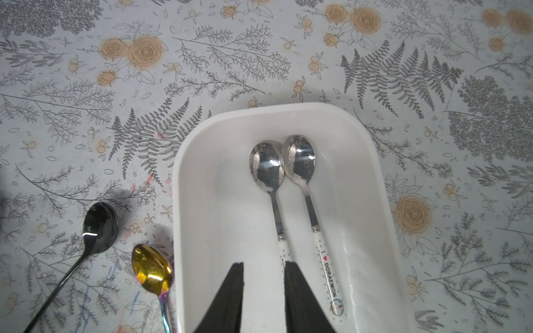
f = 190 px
<question>In pixel coordinates where y counts downward from the top row, which of the silver spoon at pixel [100, 224] or the white printed handle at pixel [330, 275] has the larger y value?
1) the white printed handle
2) the silver spoon</question>
<answer>1)</answer>
<question>From the camera's view, which side of the white printed handle should I push, left or right, to slide it toward the silver spoon at pixel [100, 224]?
1) right
2) left</question>
<answer>1)</answer>
<question>To reach the silver spoon at pixel [100, 224] from the image centre, should the gripper move towards or away from the image's left edge?
1) away from
2) towards</question>
<answer>2)</answer>
<question>If paper is unrolled rightward across the image from beyond both, which of the gold spoon at pixel [152, 269] or the white printed handle vanishes under it second?
1) the gold spoon
2) the white printed handle</question>
<answer>2)</answer>
<question>If this photo were rotated 90 degrees counterclockwise, would the gold spoon at pixel [152, 269] end up nearer the bottom or top?
1) bottom
2) top</question>
<answer>1)</answer>
